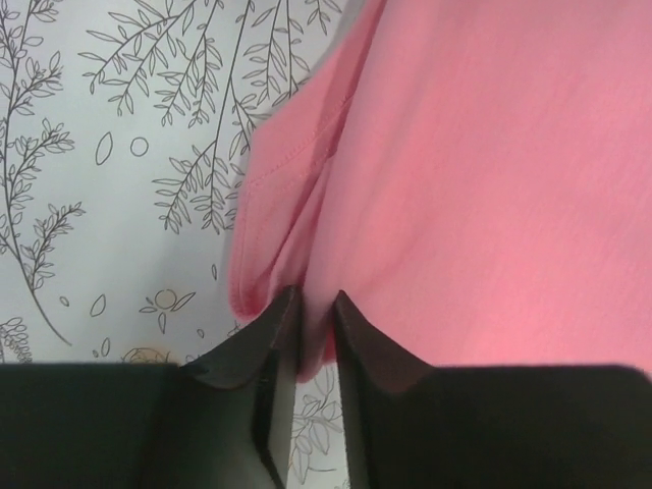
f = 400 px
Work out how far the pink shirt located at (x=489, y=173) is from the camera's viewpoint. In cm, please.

14.6 cm.

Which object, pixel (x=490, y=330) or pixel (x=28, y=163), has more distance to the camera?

Pixel (x=490, y=330).

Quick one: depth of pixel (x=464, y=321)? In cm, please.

15.4 cm.

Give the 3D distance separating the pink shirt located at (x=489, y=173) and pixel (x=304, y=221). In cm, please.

7.0 cm.

